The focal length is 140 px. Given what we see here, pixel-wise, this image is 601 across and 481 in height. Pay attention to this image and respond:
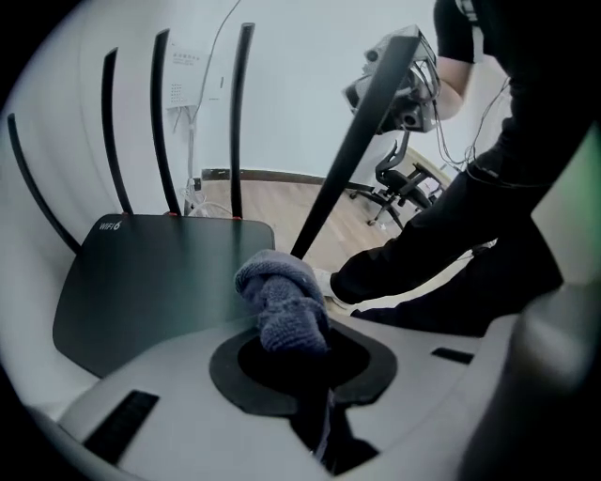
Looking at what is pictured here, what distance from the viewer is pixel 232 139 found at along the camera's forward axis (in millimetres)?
103

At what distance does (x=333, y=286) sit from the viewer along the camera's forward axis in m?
0.58

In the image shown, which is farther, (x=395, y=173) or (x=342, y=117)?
(x=395, y=173)

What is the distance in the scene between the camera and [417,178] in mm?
869

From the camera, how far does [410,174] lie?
1.29 meters

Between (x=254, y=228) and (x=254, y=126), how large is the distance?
0.93 metres

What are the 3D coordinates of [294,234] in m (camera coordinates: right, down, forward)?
(-0.038, -0.034, 0.826)

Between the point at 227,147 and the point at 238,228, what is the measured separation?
3.019 ft

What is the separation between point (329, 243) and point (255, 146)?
81.3 centimetres

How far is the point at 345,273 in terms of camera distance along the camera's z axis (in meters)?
0.55

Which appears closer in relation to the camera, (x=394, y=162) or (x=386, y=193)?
(x=394, y=162)

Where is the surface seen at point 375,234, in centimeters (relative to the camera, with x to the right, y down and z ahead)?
(64.6, -5.0, 115.0)

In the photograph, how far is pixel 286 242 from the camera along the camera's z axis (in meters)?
0.77

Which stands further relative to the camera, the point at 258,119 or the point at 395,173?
the point at 395,173

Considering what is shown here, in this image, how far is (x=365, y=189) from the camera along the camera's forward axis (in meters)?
1.70

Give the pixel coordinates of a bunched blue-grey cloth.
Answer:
(282, 299)

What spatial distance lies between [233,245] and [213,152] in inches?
37.10

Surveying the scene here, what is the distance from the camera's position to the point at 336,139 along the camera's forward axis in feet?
3.38
